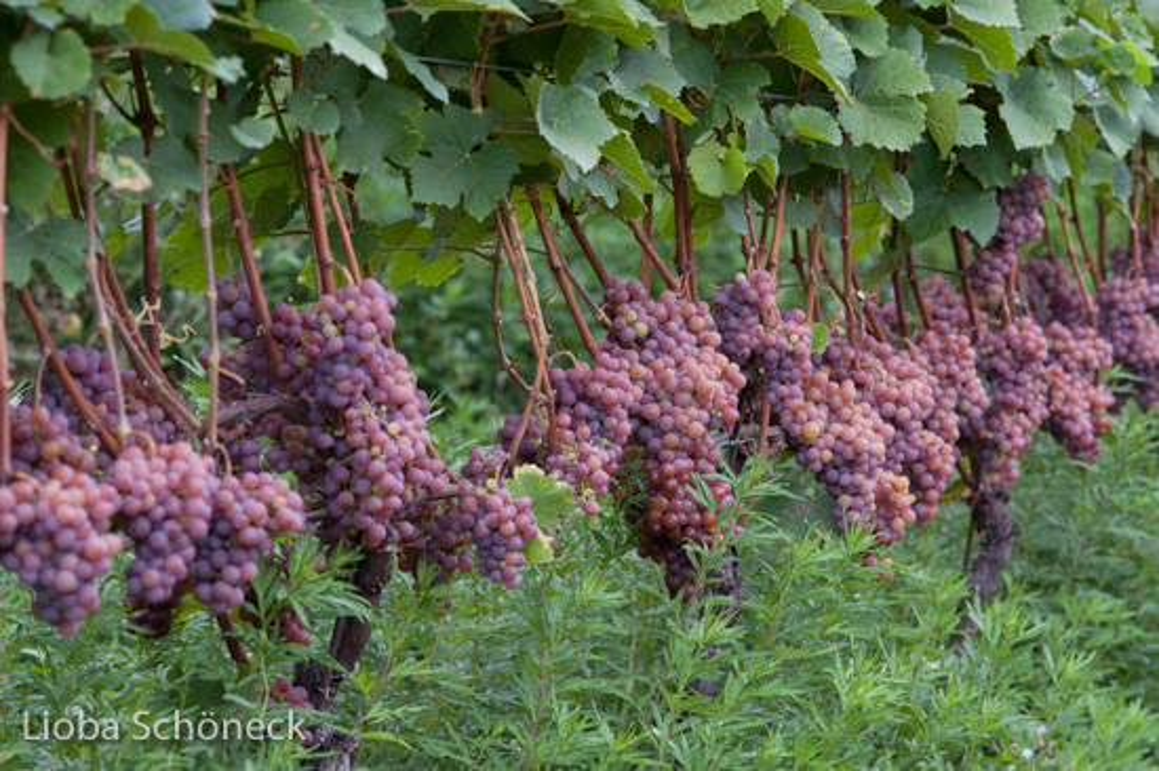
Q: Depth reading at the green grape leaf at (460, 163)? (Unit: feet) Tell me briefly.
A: 4.2 feet or so.
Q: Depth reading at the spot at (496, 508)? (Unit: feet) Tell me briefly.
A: 4.0 feet or so.
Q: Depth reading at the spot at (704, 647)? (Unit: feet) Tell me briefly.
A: 4.3 feet or so.
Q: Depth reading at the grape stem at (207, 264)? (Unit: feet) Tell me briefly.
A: 3.7 feet or so.
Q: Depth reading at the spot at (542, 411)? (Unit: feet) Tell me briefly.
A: 4.4 feet or so.
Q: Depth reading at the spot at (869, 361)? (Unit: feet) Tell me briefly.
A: 5.2 feet or so.
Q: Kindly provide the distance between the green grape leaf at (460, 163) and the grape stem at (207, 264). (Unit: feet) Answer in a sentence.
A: It's about 0.8 feet.
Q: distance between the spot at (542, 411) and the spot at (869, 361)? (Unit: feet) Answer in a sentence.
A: They're about 1.2 feet apart.
